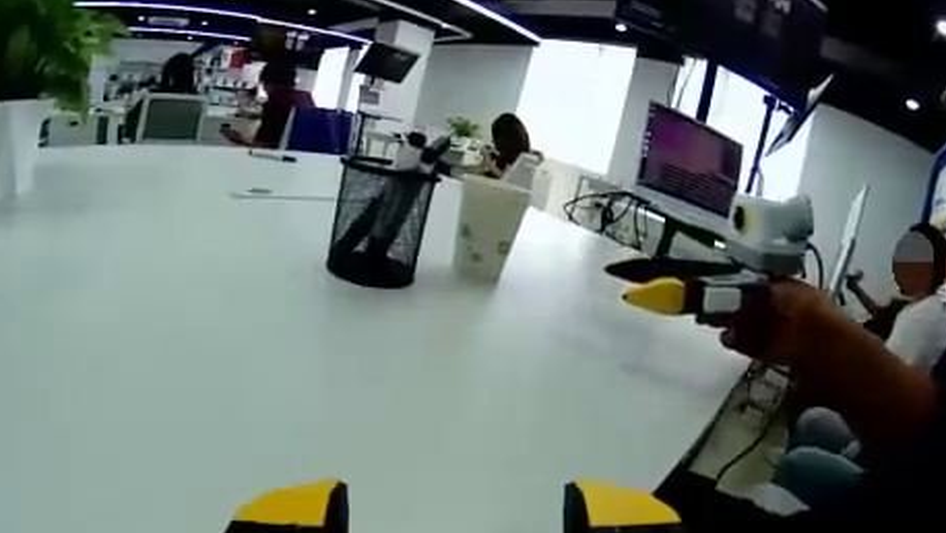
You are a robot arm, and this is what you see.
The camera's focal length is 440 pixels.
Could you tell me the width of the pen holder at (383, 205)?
Around 7.4 cm, I'd say.

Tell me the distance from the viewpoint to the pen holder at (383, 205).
Its depth is about 33.8 cm.

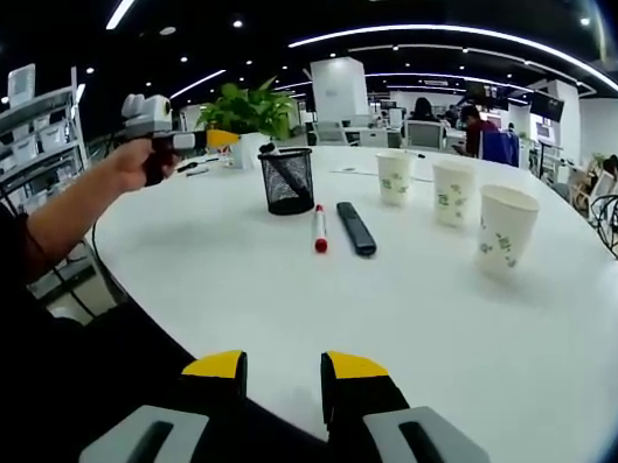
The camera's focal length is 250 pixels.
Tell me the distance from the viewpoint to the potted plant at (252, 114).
Its depth is about 75.0 cm.

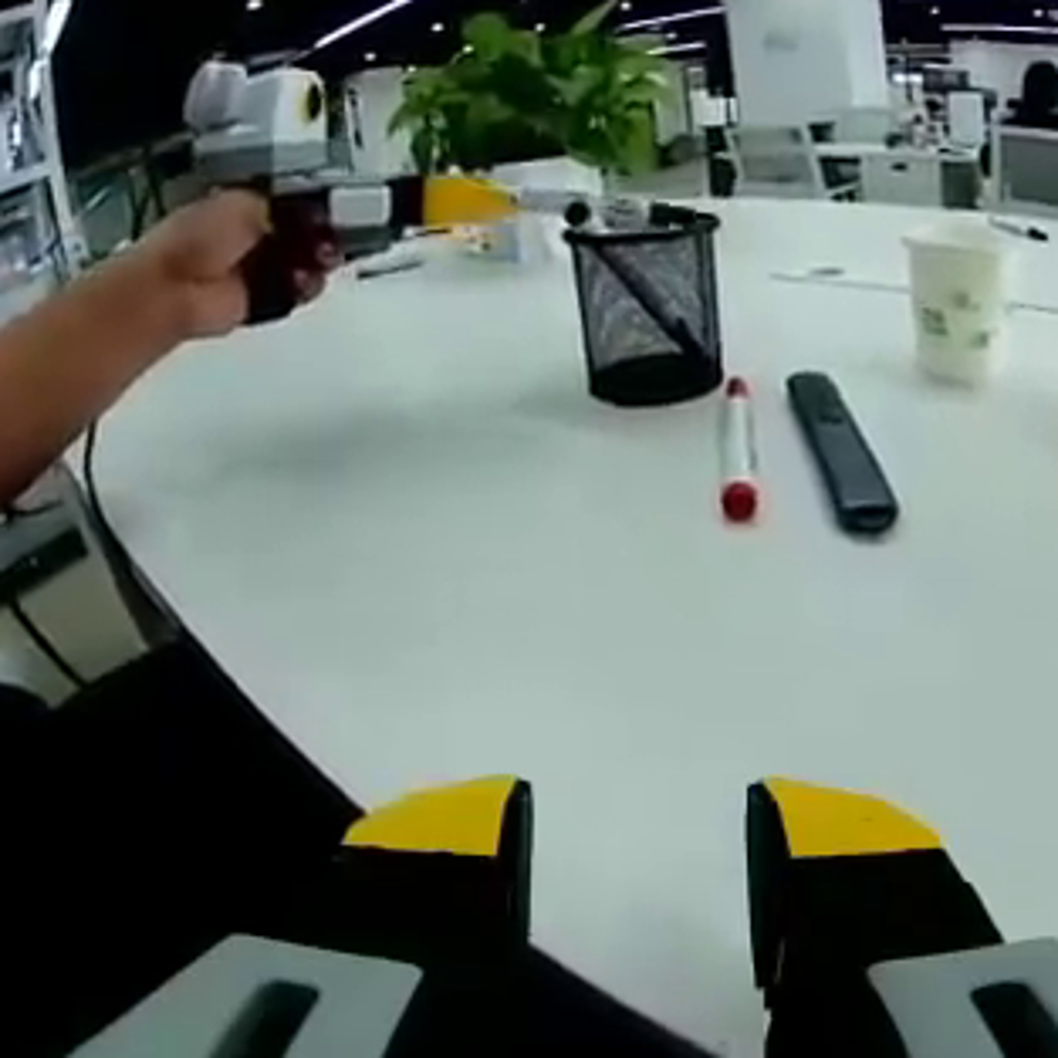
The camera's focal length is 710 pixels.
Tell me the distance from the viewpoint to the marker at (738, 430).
Its depth is about 33.1 cm.

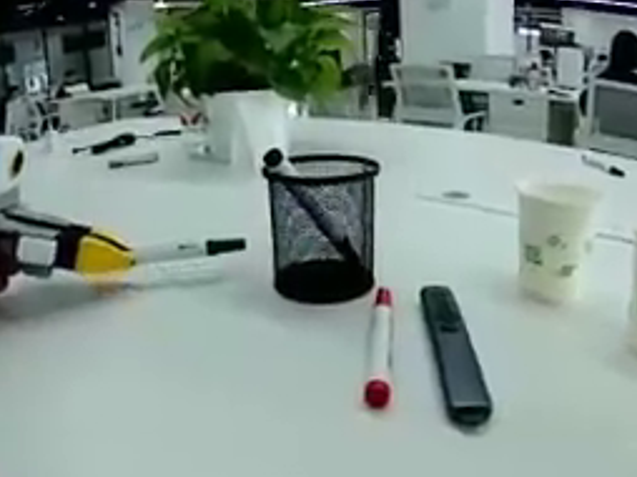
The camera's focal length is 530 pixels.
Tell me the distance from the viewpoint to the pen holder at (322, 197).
Its depth is about 36.3 cm.

